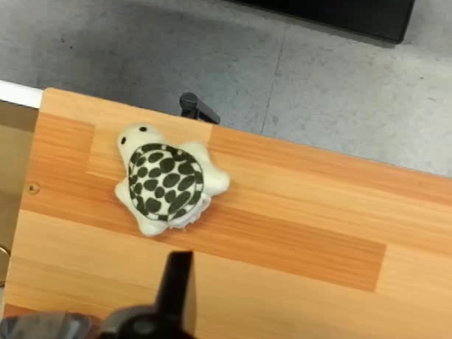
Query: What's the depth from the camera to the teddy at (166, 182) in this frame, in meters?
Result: 0.320 meters
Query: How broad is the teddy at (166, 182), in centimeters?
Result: 6.1 centimeters
